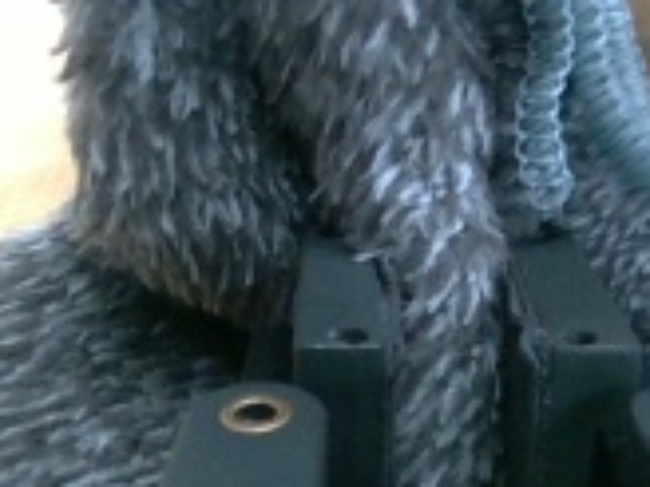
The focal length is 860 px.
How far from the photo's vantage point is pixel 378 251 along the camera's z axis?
9.6cm

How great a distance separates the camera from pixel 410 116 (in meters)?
0.096

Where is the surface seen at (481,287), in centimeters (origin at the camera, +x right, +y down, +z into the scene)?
(1.7, 0.5, 9.3)

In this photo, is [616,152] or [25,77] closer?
[616,152]

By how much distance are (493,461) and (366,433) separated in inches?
0.66

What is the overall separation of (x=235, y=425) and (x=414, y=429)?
0.023 m

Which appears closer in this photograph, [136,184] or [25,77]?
[136,184]

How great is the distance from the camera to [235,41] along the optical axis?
0.103 meters

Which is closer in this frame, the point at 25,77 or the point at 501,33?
the point at 501,33

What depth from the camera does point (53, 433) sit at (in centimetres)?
10.6

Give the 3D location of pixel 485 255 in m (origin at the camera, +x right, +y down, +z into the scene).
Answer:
(0.018, 0.001, 0.095)

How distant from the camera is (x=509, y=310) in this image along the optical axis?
93mm

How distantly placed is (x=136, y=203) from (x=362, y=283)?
0.030 meters

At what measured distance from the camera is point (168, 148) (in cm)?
10.2

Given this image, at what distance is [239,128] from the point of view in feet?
0.340

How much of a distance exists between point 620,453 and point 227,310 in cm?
5.4

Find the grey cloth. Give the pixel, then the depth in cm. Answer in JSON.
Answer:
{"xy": [231, 65], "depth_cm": 10.3}

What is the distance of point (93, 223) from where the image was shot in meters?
0.110
